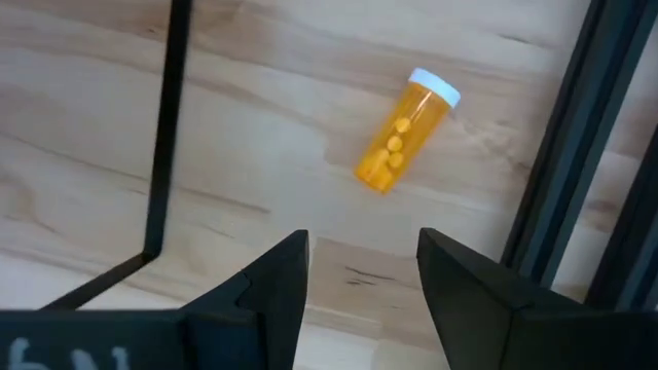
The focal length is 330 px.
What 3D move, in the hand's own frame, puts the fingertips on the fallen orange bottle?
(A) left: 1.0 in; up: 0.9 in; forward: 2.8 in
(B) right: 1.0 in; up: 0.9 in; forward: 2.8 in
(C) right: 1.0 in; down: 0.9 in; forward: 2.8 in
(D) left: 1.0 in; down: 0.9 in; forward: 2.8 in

(B)

